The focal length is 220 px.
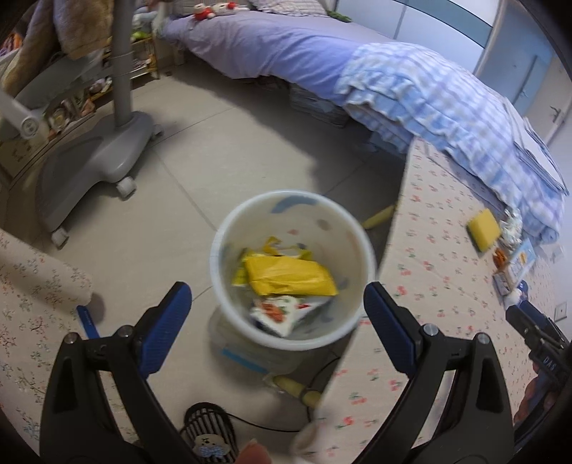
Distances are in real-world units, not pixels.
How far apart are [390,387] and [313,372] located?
31.0 centimetres

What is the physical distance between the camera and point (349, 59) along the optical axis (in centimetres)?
46.1

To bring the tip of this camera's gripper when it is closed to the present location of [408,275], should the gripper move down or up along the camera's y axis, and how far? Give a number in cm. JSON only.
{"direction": "down", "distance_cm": 2.6}

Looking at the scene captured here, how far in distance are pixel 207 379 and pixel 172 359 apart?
0.095m

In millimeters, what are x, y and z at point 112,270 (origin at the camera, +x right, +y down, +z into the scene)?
(-457, 128, 476)

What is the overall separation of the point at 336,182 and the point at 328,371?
56.7 centimetres

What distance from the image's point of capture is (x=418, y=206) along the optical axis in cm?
28.4

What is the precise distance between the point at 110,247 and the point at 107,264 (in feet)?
0.179

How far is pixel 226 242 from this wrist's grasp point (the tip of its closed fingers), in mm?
132

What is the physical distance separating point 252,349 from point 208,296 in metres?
0.204

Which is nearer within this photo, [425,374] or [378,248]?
[425,374]

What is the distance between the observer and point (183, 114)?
0.833 m

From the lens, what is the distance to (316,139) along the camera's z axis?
2.662ft

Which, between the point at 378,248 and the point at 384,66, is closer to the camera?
the point at 384,66

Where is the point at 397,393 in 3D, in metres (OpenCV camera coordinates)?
(0.129, 0.181, 0.156)

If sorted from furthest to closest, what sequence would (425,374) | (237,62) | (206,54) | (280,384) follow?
(206,54) → (237,62) → (280,384) → (425,374)

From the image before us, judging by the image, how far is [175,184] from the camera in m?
0.637

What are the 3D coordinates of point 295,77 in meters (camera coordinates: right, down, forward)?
(0.060, -0.485, 0.607)

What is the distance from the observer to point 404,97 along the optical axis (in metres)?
0.357

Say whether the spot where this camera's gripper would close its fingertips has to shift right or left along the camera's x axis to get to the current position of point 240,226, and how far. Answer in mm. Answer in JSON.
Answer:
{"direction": "left", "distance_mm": 45}

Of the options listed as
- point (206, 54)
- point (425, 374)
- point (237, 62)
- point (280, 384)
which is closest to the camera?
point (425, 374)

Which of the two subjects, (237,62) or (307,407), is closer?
(307,407)

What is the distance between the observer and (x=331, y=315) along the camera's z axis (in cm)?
26.7

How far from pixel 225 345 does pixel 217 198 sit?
0.419 metres

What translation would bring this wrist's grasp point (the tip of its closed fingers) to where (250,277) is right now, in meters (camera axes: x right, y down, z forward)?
(-0.035, 0.035, 0.152)

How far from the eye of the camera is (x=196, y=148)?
2.381 feet

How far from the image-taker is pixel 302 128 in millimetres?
837
